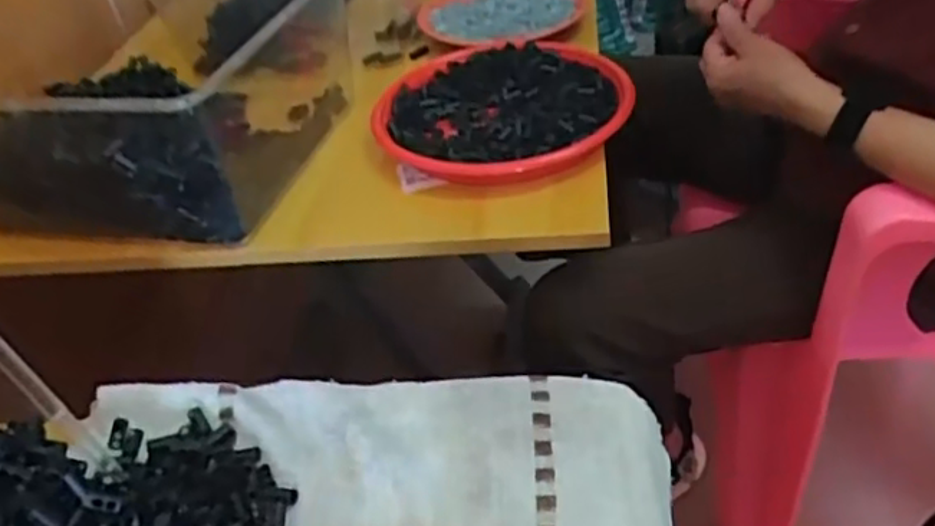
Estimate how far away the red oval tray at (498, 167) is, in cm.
77.9
